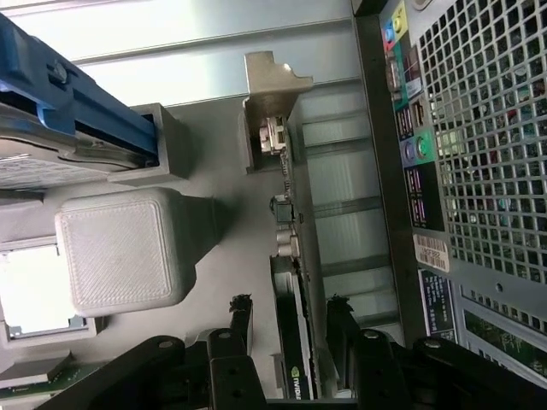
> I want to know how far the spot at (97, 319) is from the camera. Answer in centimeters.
20.7 centimeters.
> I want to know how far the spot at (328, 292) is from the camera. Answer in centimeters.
22.6 centimeters.
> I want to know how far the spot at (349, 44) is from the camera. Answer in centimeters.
21.8 centimeters.
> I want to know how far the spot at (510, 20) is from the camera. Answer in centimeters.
10.9 centimeters.
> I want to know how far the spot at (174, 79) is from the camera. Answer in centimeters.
21.8 centimeters.
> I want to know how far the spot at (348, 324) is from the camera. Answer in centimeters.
11.9 centimeters.
